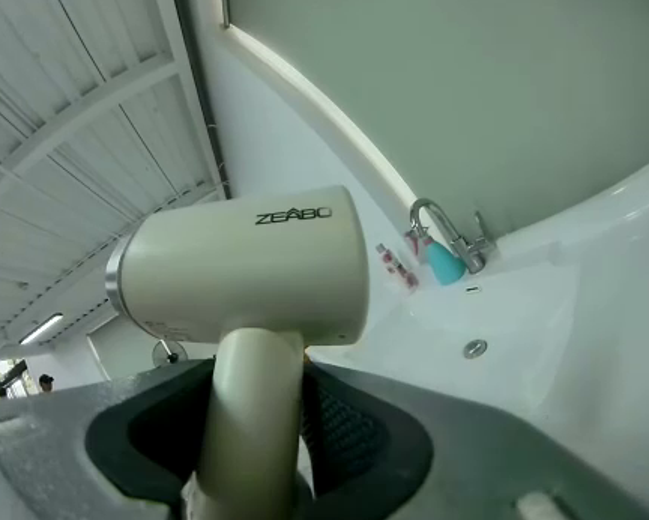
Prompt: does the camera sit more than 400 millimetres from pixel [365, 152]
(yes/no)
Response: yes

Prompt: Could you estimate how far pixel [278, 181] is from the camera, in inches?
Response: Maybe 61 inches.

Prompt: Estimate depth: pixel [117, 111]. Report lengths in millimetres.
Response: Close to 1095 millimetres.

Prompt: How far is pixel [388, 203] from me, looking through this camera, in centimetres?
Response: 92 centimetres.

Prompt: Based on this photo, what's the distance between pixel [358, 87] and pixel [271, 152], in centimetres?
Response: About 75 centimetres.

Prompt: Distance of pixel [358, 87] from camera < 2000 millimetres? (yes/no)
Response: yes

